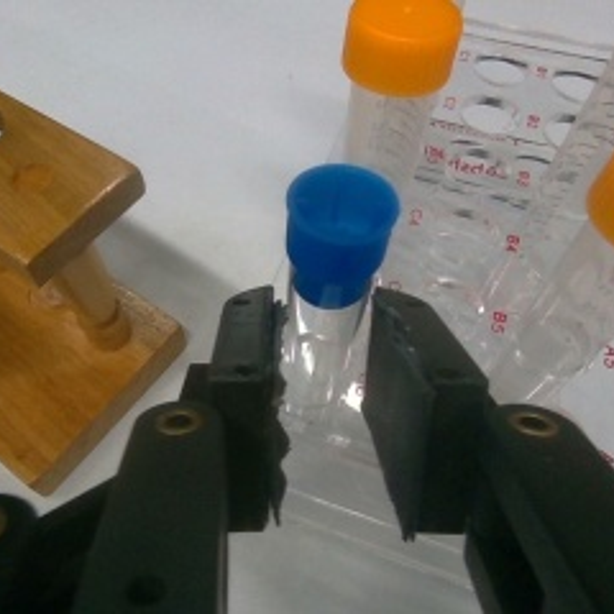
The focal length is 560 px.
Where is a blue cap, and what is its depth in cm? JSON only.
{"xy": [341, 198], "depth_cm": 6.9}
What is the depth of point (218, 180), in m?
0.245
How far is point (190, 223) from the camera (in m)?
0.232
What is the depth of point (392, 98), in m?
0.104
